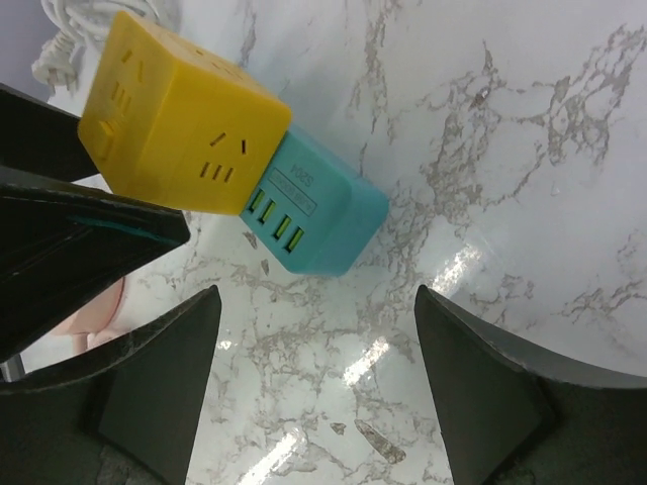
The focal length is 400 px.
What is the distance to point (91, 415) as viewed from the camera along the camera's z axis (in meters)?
0.07

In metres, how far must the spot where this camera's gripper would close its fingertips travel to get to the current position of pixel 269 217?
0.05

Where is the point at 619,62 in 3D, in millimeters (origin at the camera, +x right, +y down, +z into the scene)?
(104, -64, 137)

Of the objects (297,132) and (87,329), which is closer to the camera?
(297,132)

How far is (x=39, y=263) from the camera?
11.9cm

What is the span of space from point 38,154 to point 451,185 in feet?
0.62

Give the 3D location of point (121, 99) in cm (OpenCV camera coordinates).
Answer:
(-7.7, -5.6, 15.1)

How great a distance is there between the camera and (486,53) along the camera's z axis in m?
0.16

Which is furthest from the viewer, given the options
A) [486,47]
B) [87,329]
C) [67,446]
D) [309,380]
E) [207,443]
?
[87,329]

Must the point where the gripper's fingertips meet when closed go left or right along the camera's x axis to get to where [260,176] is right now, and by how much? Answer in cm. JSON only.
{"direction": "left", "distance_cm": 2.6}

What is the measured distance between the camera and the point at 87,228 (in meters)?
0.12

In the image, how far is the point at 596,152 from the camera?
13.9 centimetres

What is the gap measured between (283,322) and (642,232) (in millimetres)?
158

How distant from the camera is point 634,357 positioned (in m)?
0.13

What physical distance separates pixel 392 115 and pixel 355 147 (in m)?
0.02

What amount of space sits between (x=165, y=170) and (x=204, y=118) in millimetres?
25

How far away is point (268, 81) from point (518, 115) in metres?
0.14

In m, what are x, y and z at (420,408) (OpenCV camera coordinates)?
(0.042, 0.070, 0.166)

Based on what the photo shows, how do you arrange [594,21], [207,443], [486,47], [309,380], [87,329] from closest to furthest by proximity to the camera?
1. [594,21]
2. [486,47]
3. [309,380]
4. [207,443]
5. [87,329]

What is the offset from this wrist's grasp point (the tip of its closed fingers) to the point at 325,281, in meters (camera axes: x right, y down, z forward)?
(0.004, -0.002, 0.051)

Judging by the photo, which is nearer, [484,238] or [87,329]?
[484,238]

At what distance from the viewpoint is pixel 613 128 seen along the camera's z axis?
0.14 m

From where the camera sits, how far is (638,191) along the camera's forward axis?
131 mm

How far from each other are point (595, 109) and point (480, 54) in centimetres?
5.1

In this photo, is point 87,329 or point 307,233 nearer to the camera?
point 307,233

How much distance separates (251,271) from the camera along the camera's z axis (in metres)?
0.23

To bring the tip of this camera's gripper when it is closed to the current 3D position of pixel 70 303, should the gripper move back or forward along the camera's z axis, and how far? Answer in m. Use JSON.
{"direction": "back", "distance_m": 0.018}
